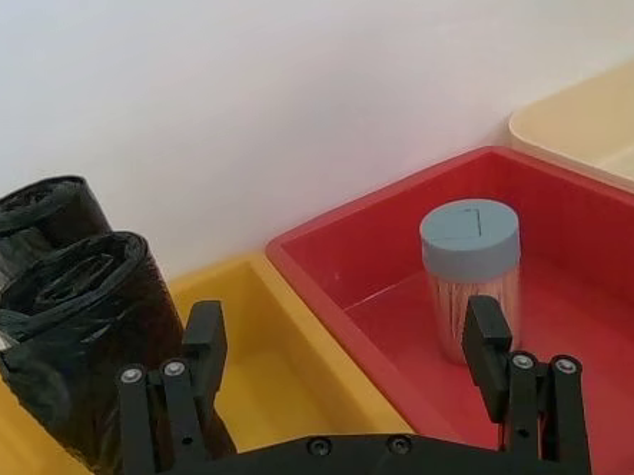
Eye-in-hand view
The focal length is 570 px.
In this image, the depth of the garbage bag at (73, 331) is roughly 154mm.
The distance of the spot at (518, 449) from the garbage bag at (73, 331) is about 119mm.
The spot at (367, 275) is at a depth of 393mm.
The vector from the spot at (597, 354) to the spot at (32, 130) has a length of 326mm.
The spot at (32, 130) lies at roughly 287mm from the camera.
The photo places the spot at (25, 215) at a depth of 222mm.
